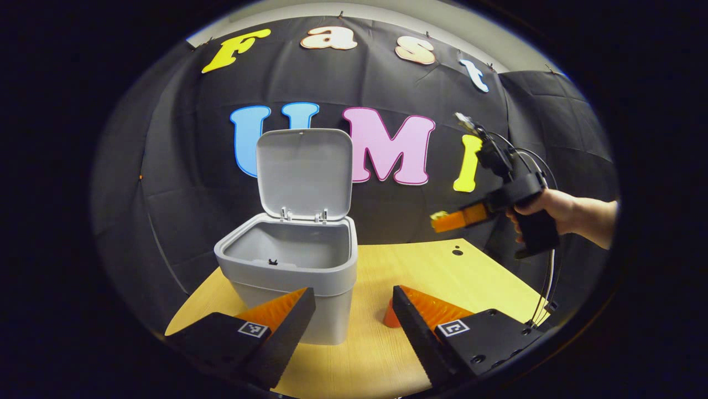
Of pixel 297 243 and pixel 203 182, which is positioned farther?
pixel 203 182

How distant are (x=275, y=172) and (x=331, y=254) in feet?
0.791

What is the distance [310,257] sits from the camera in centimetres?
39.7

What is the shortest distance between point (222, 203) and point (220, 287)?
15.33 inches

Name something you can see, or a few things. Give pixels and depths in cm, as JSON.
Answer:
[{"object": "yellow table", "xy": [420, 266], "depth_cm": 60.8}, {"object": "orange can", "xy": [390, 317], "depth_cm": 32.3}, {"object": "grey bin", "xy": [287, 276], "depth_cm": 17.9}]

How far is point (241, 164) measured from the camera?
539 mm

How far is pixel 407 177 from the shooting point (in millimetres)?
649

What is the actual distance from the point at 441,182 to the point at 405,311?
27.32 inches

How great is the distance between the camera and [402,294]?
0.117 meters

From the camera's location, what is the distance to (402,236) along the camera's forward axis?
76.8cm

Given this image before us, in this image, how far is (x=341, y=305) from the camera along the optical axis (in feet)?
0.691

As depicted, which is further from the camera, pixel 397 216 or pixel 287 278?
pixel 397 216

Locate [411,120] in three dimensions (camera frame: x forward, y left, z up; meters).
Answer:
(0.558, -0.216, 0.356)

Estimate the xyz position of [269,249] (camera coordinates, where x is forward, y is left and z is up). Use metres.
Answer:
(0.359, 0.192, -0.114)

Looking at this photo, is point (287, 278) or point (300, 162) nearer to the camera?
point (287, 278)

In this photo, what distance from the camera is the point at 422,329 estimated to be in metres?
0.069

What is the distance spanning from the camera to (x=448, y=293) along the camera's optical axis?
0.443 metres

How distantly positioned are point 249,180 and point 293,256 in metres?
0.389
